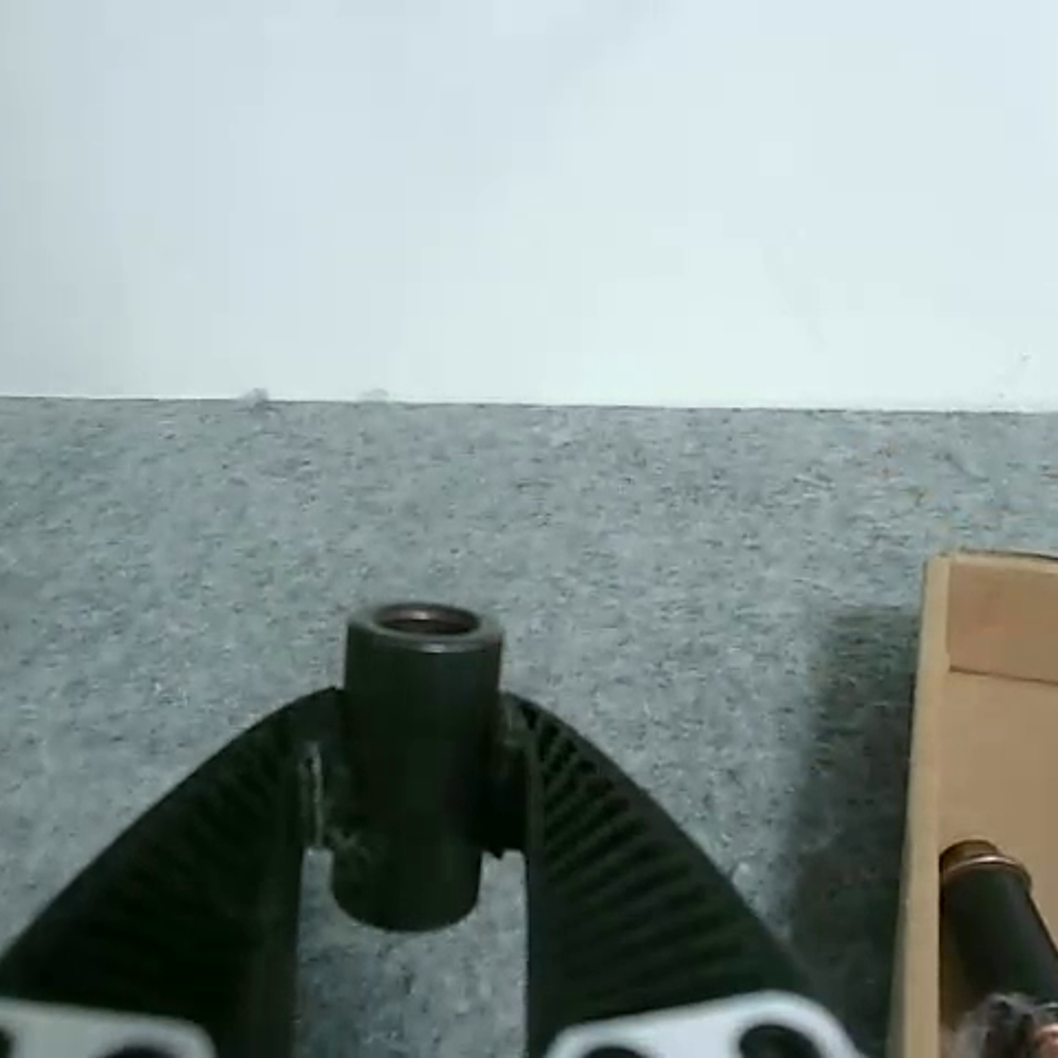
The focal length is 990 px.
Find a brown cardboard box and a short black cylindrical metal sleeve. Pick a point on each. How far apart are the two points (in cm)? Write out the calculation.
Brown cardboard box: pixel (1030, 684), depth ≈ 27.9 cm
Short black cylindrical metal sleeve: pixel (424, 660), depth ≈ 11.7 cm
Offset across the image ≈ 16.5 cm
Depth offset = 27.9 - 11.7 = 16.2 cm
Straight-line distance = √(offset across the image² + depth offset²) = √(16.5² + 16.2²) = 23.1 cm
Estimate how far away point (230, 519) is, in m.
0.41
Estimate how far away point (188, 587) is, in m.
0.37
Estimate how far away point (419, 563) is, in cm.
36.6
